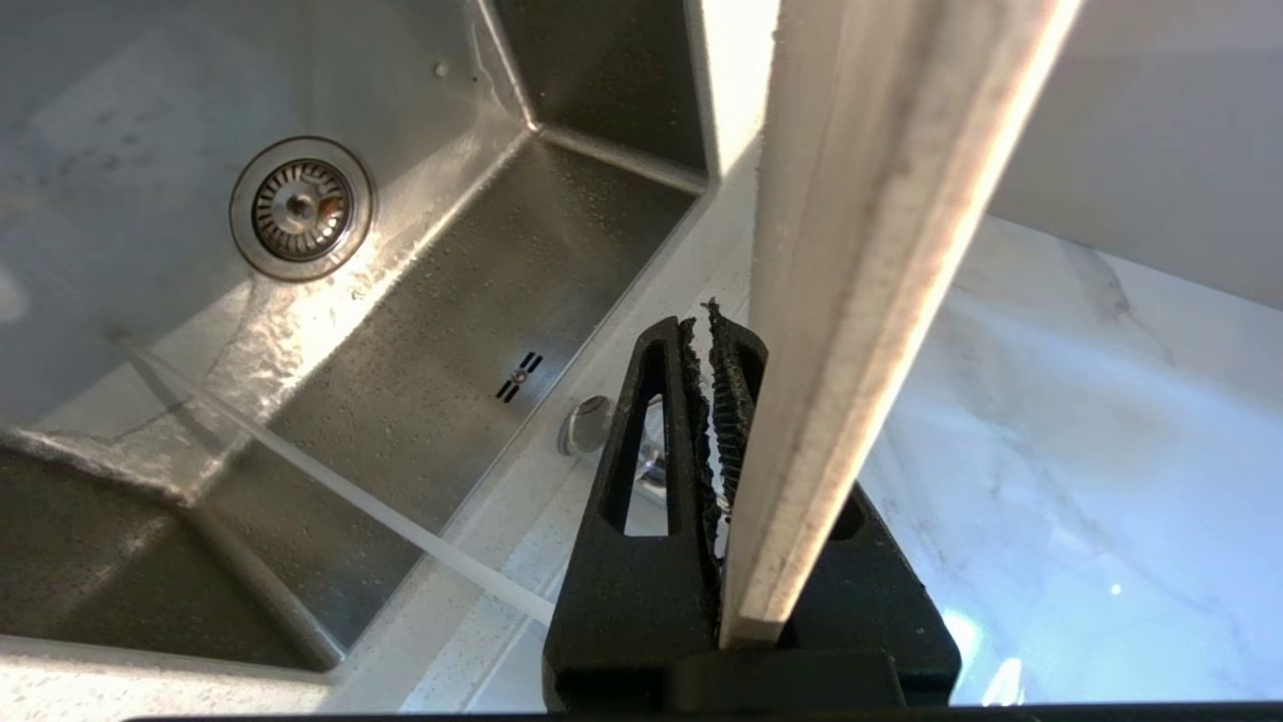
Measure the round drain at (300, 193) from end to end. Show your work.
Actual size ~ 11.2 cm
Edges: (300, 137), (300, 280)
Apparent size = 280 - 137 = 143 px
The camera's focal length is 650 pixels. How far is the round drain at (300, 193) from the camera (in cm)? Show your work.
Depth = focal length * actual size / apparent size = 650 * 11.2 / 143 = 50.9 cm
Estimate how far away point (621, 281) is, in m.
0.571
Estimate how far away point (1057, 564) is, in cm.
49.2
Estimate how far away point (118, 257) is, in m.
0.412
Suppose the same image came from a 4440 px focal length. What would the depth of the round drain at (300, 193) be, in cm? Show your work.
Depth = focal length * actual size / apparent size = 4440 * 11.2 / 143 = 347.7 cm
